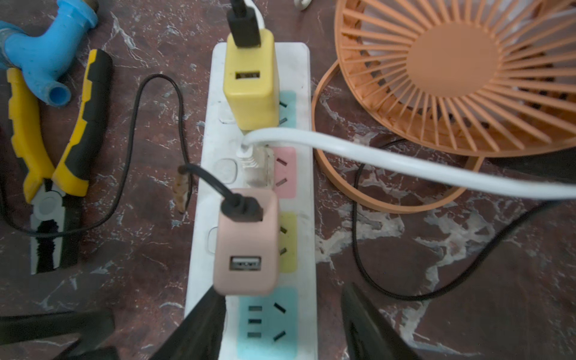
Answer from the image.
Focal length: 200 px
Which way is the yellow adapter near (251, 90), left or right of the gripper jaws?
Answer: Left.
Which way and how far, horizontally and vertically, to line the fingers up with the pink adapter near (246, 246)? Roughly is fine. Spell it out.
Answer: Left: two centimetres, up: three centimetres.
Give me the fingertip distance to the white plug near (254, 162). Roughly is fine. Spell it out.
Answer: Six centimetres.
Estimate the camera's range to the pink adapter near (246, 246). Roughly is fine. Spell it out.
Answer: Eight centimetres.
